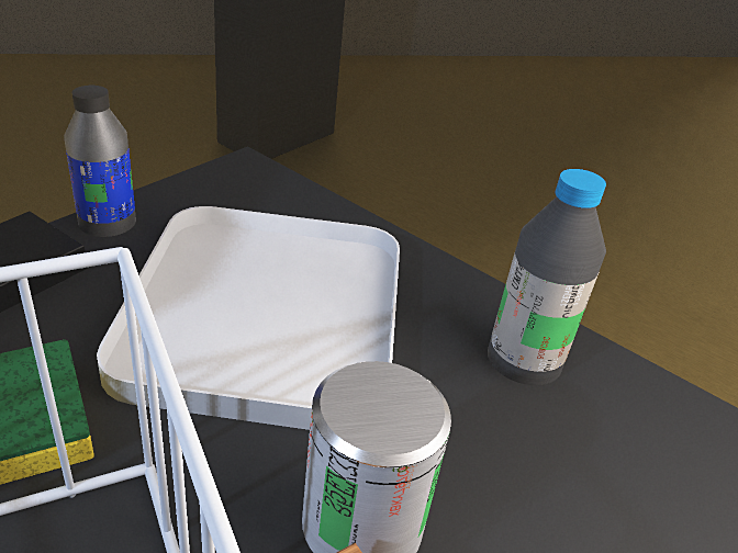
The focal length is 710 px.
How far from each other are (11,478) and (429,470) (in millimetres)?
265

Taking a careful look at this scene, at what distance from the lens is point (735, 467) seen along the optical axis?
1.700 ft

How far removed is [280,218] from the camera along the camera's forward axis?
2.229 ft

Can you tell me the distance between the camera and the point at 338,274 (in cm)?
64.4

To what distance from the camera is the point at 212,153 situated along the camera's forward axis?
256.2 centimetres

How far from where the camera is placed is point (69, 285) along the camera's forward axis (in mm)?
596

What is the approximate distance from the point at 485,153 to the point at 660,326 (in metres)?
1.04

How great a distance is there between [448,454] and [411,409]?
135 mm

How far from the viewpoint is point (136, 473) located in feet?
1.46

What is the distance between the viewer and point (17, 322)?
553mm

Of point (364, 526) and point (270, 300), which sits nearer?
point (364, 526)

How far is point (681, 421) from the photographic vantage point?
1.800ft

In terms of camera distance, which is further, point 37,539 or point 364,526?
point 37,539

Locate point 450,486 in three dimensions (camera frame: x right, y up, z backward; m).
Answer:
(0.054, -0.139, -0.476)

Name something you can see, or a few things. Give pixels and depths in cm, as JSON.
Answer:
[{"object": "bottle", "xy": [99, 165], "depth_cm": 61.4}, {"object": "tray", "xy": [259, 311], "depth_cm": 59.2}, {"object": "sponge", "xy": [25, 413], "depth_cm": 44.7}]

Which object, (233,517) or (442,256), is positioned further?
(442,256)

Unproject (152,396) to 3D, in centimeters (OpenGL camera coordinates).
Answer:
(-10.7, -5.9, -34.6)

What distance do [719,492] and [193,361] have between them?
381mm
